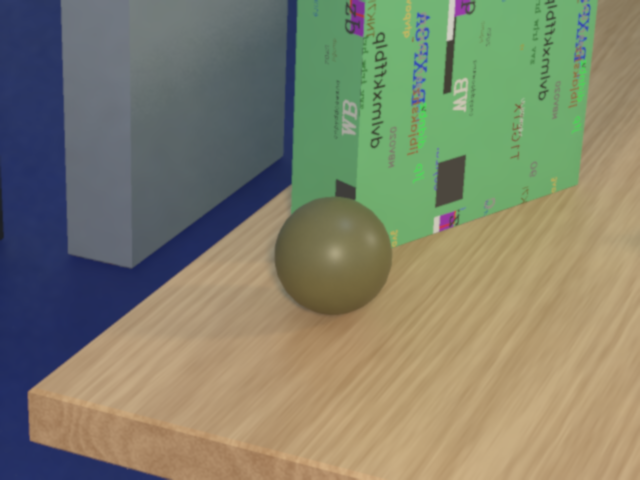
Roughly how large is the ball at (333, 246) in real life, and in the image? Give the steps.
Physical size ~ 5.9 cm
Opposite edges: (333, 197), (333, 314)
Apparent size = 314 - 197 = 117 px
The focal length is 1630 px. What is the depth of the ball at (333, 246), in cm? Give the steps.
Distance from the camera = focal length * physical size / apparent size = 1630 * 5.9 / 117 = 82.2 cm
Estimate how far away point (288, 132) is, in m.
3.29
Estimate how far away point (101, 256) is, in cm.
267.9
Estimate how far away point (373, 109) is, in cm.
87.2
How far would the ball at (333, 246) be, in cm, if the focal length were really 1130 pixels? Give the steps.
Distance from the camera = focal length * physical size / apparent size = 1130 * 5.9 / 117 = 57.0 cm
